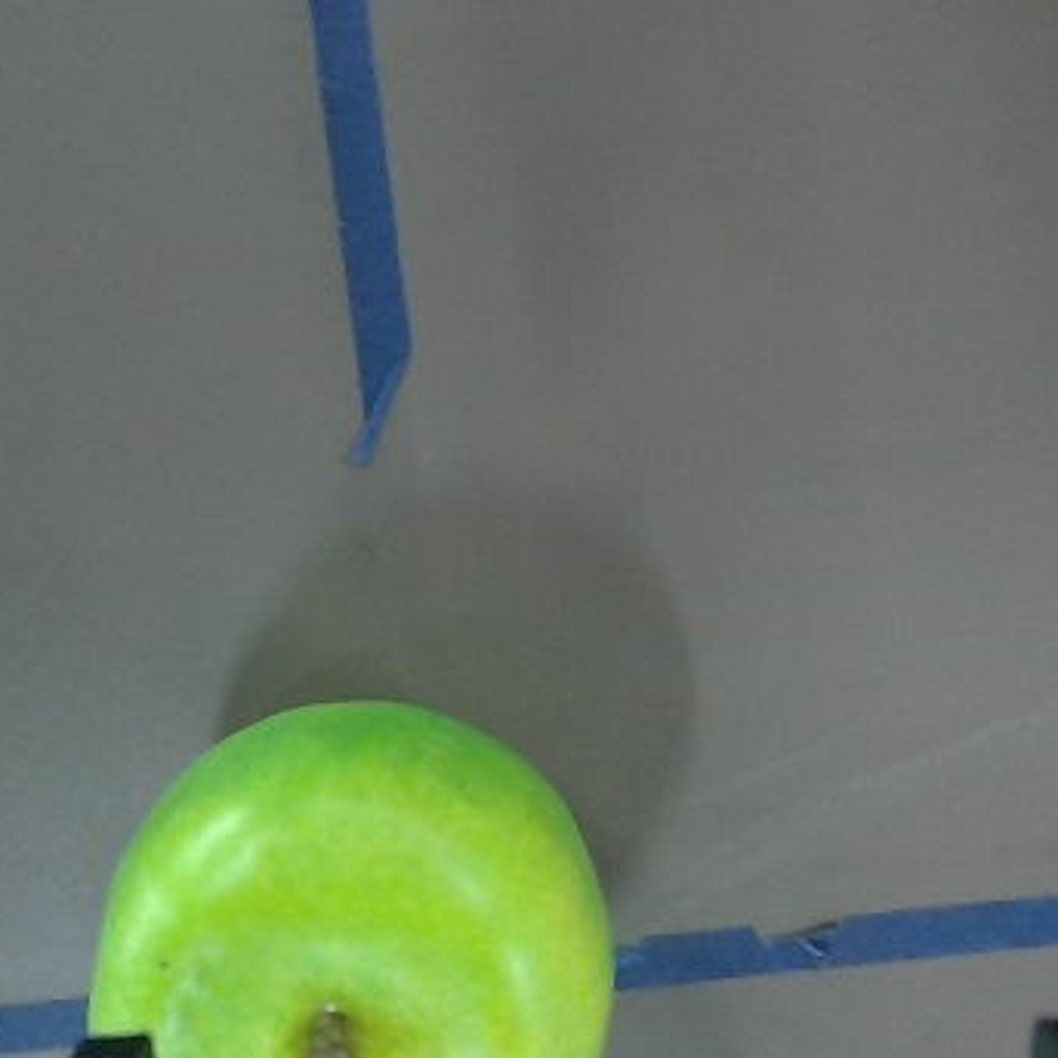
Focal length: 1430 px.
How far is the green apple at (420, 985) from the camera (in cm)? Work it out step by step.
True size ≈ 7.7 cm
Edges: (105, 922), (607, 1023)
Size in the image = sqrt((607 - 105)^2 + (1023 - 922)^2) = 512 px
Depth = focal length * true size / size in the image = 1430 * 7.7 / 512 = 21.5 cm
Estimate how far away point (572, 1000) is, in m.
0.214
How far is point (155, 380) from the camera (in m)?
0.254
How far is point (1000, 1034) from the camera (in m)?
0.268
